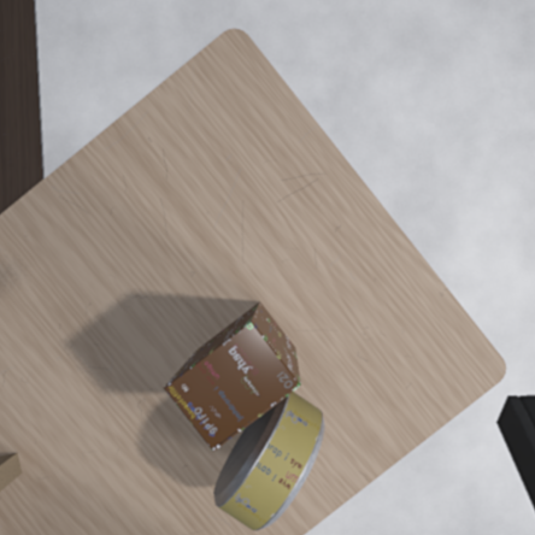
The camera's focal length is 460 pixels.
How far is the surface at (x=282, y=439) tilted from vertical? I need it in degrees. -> About 53°.
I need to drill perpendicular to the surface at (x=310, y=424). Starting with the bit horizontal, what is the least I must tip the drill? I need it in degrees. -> About 27°.
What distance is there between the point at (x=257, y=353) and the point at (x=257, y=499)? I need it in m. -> About 0.088 meters.
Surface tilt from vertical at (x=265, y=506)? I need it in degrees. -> About 76°.
